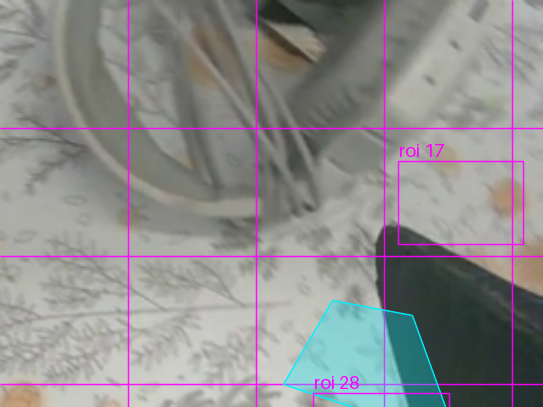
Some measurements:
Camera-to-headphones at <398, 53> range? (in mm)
~330 mm
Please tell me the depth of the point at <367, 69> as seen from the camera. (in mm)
~330 mm
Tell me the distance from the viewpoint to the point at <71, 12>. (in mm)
~351 mm
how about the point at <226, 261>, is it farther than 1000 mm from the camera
No
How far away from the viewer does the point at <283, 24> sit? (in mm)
~436 mm
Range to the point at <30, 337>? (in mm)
~377 mm
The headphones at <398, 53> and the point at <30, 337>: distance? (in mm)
~222 mm
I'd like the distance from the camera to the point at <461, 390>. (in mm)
~117 mm
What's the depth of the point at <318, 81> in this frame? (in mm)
~349 mm
